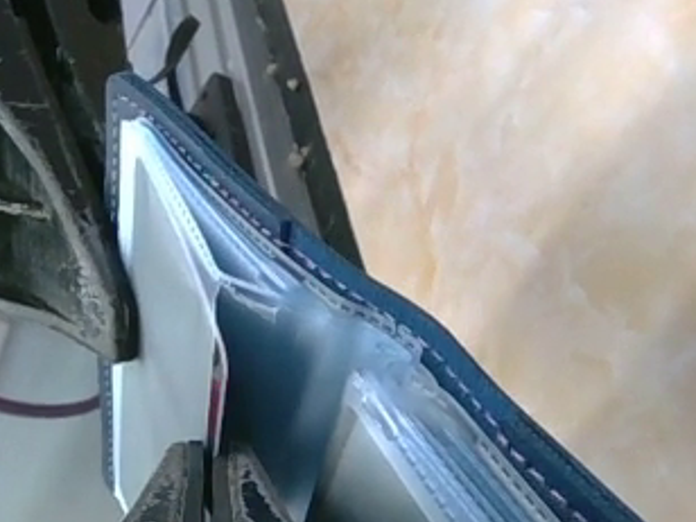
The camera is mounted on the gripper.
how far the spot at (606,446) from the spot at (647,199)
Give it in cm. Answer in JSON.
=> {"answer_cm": 6.1}
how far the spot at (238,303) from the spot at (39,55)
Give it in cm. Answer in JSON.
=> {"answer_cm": 9.0}
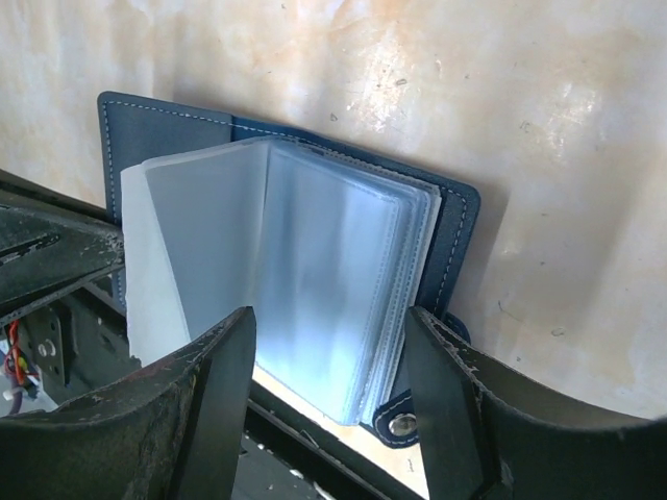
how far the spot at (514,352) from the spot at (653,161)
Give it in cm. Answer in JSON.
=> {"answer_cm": 6.8}
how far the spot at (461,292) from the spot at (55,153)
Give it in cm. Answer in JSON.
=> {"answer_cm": 26.3}
